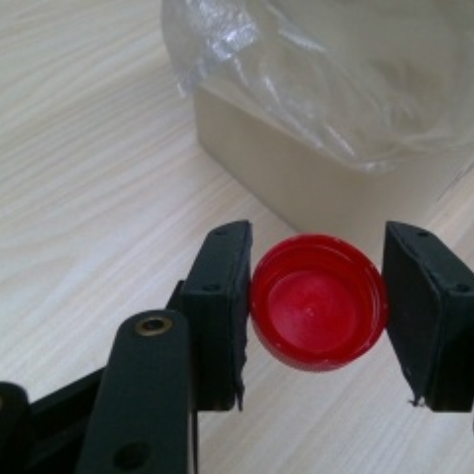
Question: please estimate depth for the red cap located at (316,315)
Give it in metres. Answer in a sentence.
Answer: The depth of the red cap located at (316,315) is 0.089 metres.

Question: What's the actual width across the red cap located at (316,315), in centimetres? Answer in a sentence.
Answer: Side to side, the width of the red cap located at (316,315) is about 2.8 centimetres.

